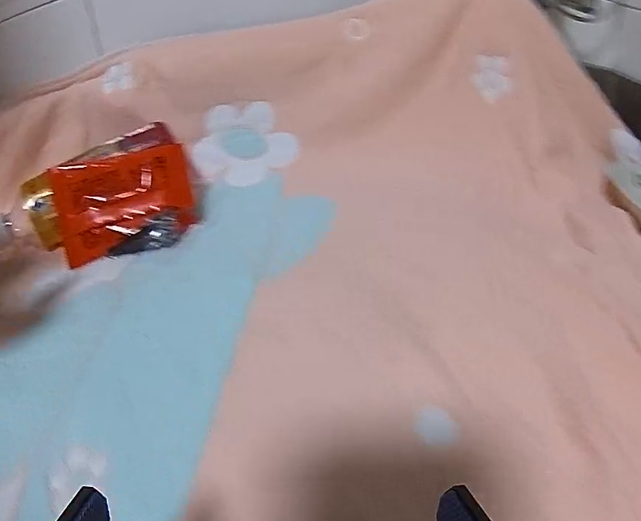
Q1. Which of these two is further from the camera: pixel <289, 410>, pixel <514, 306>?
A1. pixel <514, 306>

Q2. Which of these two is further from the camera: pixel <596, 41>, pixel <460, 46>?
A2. pixel <596, 41>

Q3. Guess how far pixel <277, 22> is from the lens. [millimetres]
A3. 424 millimetres

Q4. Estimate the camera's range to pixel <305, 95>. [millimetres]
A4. 429 millimetres

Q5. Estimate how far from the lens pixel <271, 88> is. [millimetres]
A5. 426 millimetres

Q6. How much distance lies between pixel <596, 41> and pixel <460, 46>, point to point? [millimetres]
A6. 286 millimetres

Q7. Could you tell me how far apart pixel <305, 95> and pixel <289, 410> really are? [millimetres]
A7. 324 millimetres

